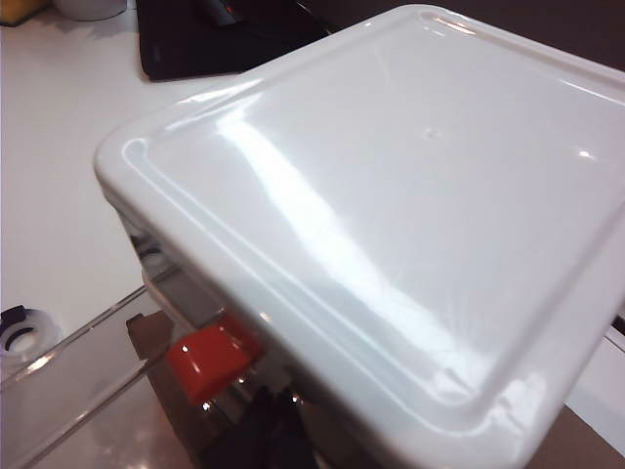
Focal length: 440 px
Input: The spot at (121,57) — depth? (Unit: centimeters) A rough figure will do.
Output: Roughly 67cm.
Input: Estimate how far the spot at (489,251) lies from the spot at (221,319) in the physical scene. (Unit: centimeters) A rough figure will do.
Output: Straight line: 7cm.
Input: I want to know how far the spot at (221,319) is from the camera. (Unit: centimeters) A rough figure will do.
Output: About 11cm from the camera.
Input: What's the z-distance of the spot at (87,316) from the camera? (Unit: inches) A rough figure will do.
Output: Looks like 14in.
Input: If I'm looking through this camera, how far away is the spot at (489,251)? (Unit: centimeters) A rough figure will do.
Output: The depth is 11cm.
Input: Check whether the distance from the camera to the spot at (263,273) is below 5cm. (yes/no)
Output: no
